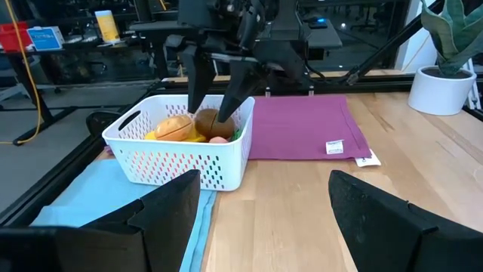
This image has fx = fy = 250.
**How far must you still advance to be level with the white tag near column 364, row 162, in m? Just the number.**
0.237

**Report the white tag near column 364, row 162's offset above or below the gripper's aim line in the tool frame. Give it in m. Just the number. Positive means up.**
-0.103

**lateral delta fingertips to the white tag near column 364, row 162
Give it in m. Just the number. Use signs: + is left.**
-0.171

